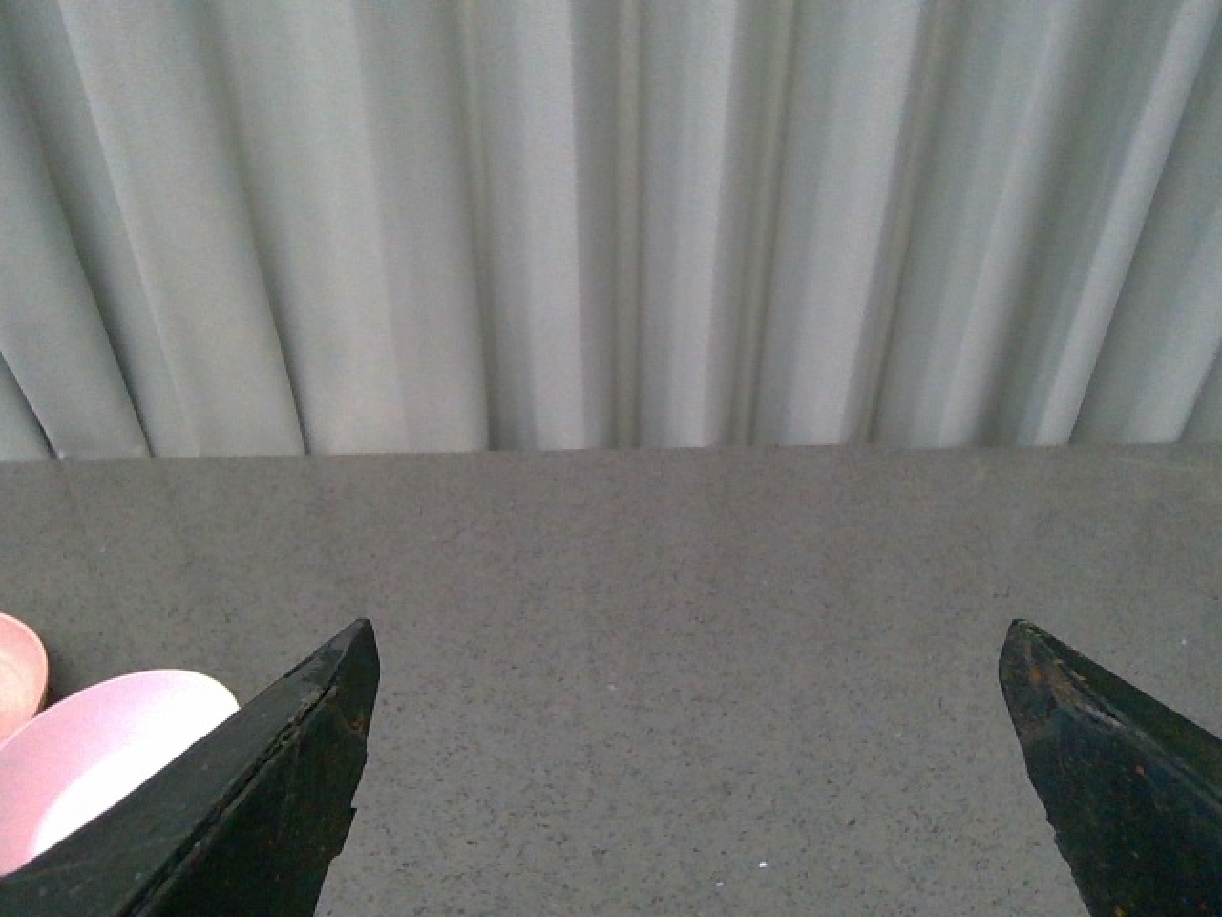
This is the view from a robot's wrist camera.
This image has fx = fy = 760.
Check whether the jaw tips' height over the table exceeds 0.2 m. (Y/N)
Y
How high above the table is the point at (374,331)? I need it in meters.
The point at (374,331) is 0.125 m above the table.
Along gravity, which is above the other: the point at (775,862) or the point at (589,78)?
The one that's higher is the point at (589,78).
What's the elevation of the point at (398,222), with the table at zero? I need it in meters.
Relative to the table, the height of the point at (398,222) is 0.218 m.
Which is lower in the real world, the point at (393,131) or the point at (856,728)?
The one that's lower is the point at (856,728).
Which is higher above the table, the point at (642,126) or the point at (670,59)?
Of the point at (642,126) and the point at (670,59), the point at (670,59) is higher.
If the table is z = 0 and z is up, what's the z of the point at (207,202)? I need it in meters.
The point at (207,202) is 0.236 m above the table.
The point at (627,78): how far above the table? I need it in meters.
The point at (627,78) is 0.319 m above the table.
